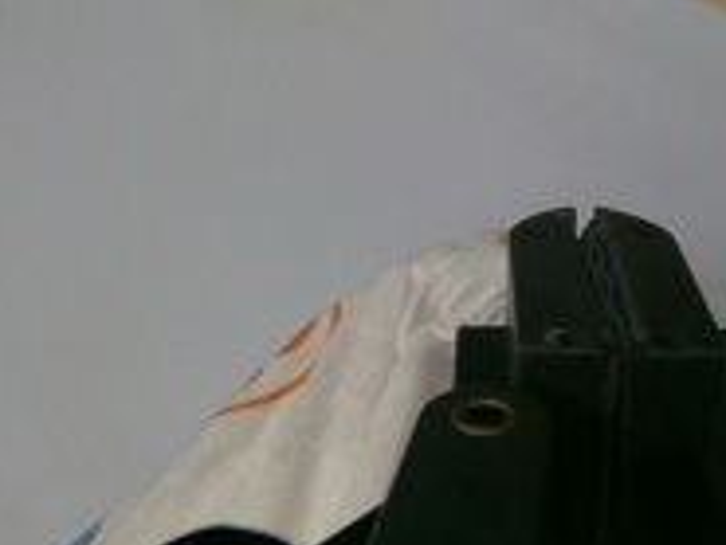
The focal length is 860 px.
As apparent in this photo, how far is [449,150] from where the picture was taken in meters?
0.232

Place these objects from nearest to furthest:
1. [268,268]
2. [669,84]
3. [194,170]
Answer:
[669,84] < [268,268] < [194,170]

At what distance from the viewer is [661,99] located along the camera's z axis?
8.39 inches

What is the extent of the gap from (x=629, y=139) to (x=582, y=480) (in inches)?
5.91

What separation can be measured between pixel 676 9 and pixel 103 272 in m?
0.179

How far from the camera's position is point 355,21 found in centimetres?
27.5

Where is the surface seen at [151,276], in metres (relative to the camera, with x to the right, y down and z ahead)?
(-0.057, 0.001, 0.249)

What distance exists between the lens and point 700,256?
18.7 centimetres

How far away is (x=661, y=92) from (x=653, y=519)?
16.3 cm

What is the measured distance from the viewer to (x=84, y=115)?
0.991 feet

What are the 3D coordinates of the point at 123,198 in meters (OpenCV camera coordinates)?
(-0.071, -0.023, 0.272)

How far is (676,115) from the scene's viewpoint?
20.9 centimetres

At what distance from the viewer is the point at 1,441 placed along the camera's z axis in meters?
0.238

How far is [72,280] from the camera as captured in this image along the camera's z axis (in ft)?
0.856

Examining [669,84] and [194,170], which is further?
[194,170]

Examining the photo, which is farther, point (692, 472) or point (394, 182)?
point (394, 182)

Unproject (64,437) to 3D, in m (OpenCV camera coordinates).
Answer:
(-0.073, 0.041, 0.230)

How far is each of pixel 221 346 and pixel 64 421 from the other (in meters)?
0.044

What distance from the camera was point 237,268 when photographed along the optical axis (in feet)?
0.786

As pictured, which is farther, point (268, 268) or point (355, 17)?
point (355, 17)

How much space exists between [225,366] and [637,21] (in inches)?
5.73

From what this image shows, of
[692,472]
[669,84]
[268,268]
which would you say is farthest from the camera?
[268,268]

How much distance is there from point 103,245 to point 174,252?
2.5 centimetres
